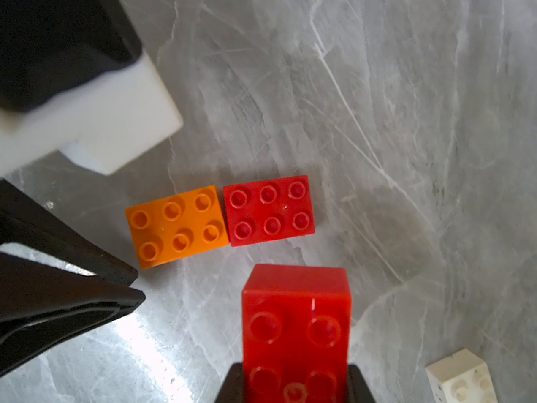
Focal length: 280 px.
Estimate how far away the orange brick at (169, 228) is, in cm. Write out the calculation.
Real size ≈ 4.7 cm
Endpoints: (132, 239), (222, 214)
Apparent size = √((222 - 132)² + (239 - 214)²) = 93 px
Distance from the camera = focal length · real size / apparent size = 280 · 4.7 / 93 = 14.2 cm
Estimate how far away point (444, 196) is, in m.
0.193
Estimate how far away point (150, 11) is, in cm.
16.8
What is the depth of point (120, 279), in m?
0.147
